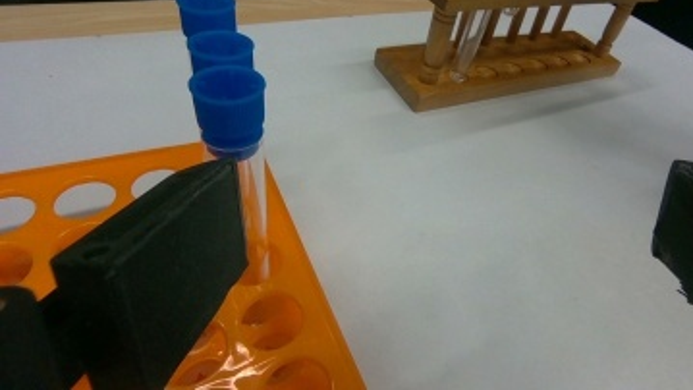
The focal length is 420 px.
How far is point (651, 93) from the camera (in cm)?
40.5
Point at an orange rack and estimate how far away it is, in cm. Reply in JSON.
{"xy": [271, 346], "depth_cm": 12.7}
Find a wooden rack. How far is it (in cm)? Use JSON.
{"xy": [541, 58], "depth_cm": 37.9}
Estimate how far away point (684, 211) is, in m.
0.076
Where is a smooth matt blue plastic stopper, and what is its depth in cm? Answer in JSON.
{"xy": [226, 85], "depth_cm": 10.0}
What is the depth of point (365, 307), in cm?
18.8
